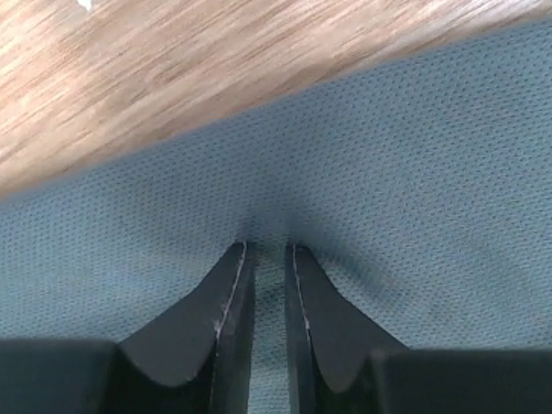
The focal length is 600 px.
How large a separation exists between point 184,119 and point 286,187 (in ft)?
0.10

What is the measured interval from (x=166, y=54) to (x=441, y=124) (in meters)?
0.07

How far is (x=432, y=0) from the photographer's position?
0.13 metres

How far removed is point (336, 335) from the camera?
0.09m

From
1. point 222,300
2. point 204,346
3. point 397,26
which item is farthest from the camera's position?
point 397,26

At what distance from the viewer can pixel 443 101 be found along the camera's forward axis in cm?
13.5

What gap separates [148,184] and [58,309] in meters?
0.05

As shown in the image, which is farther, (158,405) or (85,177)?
(85,177)

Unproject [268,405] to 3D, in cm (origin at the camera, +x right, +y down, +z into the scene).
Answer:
(-0.2, 5.6, 17.0)

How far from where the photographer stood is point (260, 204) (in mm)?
151

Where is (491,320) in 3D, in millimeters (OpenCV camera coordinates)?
(55, 29, 153)

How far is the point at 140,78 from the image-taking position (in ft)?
0.48

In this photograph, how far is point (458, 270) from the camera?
0.490ft

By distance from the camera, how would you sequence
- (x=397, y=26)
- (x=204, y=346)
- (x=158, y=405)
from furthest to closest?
(x=397, y=26) → (x=204, y=346) → (x=158, y=405)

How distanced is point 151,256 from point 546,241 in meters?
0.10

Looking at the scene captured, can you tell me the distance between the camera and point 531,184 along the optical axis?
0.453 ft

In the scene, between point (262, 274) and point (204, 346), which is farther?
point (262, 274)

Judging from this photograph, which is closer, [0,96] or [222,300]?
[222,300]

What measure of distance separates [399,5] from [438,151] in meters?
0.04

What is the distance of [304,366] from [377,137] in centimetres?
6.3

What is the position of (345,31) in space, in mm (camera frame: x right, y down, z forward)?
(16, -40, 136)

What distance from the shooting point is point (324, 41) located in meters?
0.14

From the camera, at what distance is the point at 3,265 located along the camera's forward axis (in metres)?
0.17
